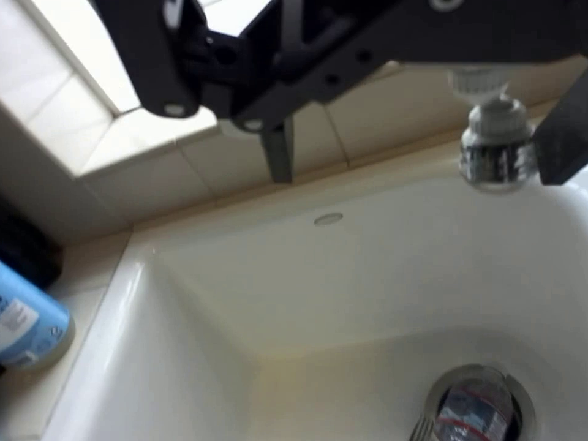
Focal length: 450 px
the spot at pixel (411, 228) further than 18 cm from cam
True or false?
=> True.
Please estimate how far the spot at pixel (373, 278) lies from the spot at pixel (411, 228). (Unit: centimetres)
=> 6.3
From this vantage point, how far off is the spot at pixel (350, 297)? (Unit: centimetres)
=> 40.3
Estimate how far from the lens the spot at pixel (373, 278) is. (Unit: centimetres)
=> 38.6
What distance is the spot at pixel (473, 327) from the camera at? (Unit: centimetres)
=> 38.7
